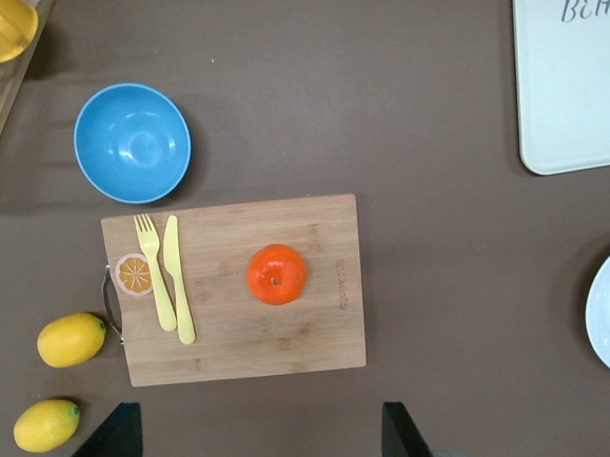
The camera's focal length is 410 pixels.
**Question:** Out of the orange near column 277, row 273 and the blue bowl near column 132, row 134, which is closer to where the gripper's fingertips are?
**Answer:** orange

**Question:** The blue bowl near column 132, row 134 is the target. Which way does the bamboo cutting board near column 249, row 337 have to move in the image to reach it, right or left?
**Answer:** left

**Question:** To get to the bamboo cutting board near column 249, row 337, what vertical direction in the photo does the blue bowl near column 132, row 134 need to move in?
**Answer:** down

